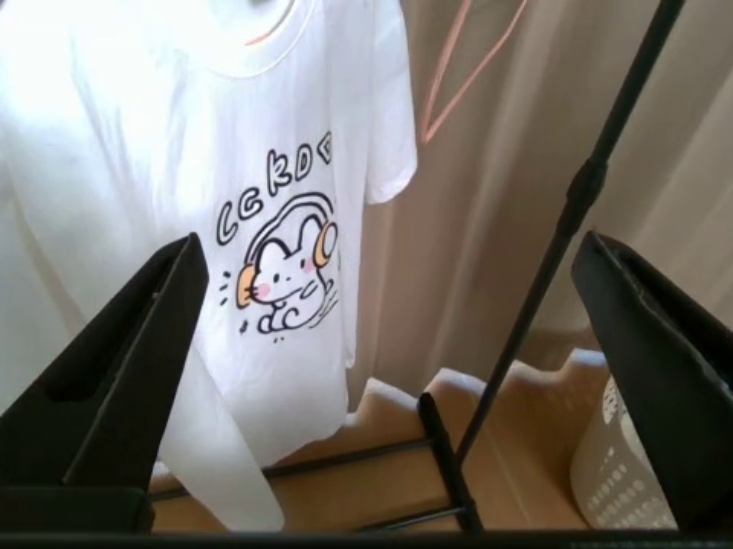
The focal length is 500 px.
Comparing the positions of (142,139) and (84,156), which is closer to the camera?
(84,156)

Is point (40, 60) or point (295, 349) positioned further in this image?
point (295, 349)

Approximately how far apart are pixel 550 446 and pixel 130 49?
4.025 ft

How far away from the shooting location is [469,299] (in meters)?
1.122

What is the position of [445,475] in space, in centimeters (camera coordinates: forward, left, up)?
(112.8, -17.4, -45.1)

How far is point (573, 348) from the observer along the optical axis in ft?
4.174

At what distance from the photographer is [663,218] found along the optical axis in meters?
0.994

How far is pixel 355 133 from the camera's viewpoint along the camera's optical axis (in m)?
0.573

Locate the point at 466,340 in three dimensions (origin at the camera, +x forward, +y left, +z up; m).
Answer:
(1.218, -0.238, -0.160)

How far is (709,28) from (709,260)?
64.1 cm

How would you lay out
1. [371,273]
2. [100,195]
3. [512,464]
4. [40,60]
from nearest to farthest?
[40,60] < [100,195] < [371,273] < [512,464]

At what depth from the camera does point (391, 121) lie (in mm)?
612

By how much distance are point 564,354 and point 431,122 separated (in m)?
0.815

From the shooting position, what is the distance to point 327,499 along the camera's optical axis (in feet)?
3.543

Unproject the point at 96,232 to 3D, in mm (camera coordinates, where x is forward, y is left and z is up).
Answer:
(286, 157, 24)

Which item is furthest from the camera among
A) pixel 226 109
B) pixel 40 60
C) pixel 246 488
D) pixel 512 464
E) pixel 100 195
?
pixel 512 464

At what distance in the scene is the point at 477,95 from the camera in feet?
2.259

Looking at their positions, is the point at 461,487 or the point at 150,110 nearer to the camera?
the point at 150,110

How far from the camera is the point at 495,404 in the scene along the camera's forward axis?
1.288m

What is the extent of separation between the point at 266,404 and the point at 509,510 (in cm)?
70.0

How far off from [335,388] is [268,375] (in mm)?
160

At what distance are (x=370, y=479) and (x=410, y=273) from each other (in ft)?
1.602

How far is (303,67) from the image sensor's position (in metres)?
0.436
